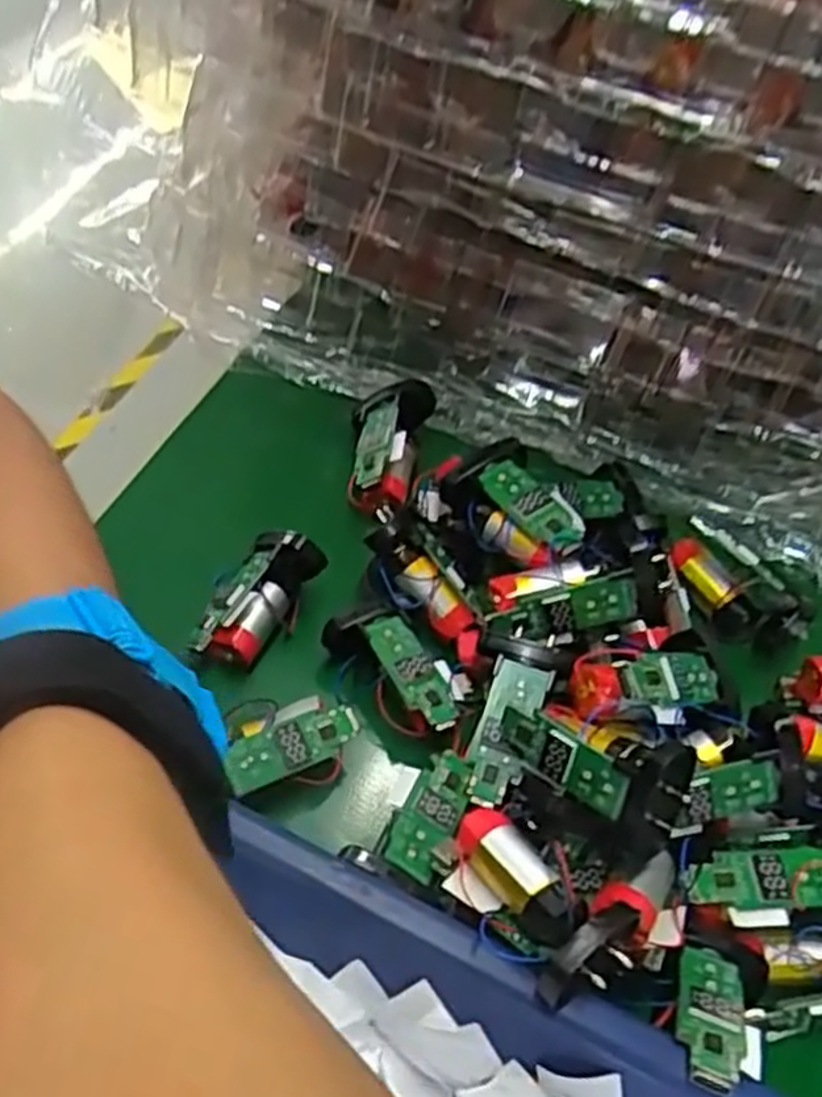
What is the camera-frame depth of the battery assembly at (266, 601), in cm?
31.5
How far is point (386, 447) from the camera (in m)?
0.346
